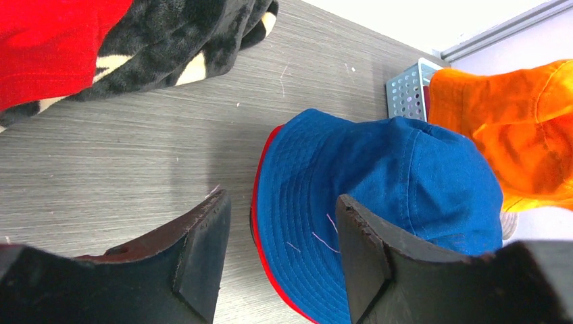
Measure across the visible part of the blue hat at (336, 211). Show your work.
Physical span ≈ 19.9 cm
Edges: (258, 251), (473, 143)
Span in pixels = √((473 − 258)² + (251 − 143)²) = 241 px
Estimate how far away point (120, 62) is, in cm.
22.0
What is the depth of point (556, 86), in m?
0.32
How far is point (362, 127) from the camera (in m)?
0.25
